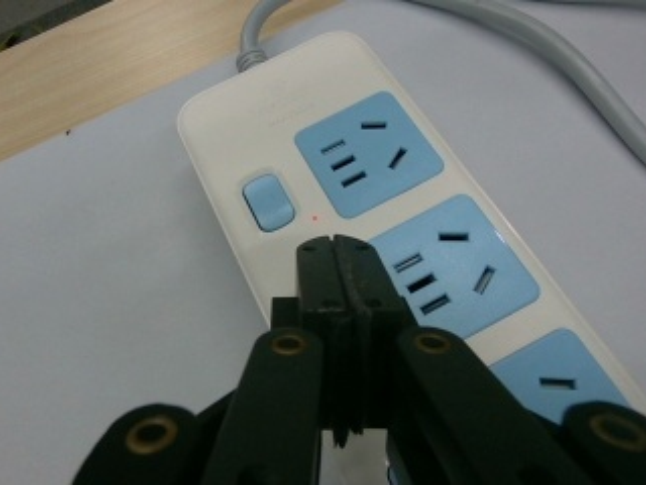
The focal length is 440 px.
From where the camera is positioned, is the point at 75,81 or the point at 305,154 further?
the point at 75,81

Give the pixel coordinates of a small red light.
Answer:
(315, 217)

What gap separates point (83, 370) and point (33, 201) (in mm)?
76

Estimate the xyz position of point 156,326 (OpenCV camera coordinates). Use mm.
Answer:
(-57, 29, 147)

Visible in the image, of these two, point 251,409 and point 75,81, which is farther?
point 75,81

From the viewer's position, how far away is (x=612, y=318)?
0.139m

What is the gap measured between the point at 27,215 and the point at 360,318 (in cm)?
15.7

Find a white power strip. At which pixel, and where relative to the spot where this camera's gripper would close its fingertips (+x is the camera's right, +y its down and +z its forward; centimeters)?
(374, 203), offset (1.2, -1.9, 1.1)

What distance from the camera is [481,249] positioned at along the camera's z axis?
0.385ft

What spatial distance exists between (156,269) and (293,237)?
6.1 cm

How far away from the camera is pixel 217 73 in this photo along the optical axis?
0.609 feet

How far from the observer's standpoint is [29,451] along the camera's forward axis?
13.4 cm

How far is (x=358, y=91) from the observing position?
0.140 meters

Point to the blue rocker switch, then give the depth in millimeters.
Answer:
(269, 203), 128 millimeters

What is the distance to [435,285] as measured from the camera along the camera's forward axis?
115 mm

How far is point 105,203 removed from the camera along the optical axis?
6.58 inches

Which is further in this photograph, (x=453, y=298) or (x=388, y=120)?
(x=388, y=120)

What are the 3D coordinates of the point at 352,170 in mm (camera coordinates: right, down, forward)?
(8, -21, 130)

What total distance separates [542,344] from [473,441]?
0.065m

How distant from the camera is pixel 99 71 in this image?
0.737 feet

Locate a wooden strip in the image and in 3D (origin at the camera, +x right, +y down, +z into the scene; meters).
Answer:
[21,100], at (-0.160, -0.076, 0.221)
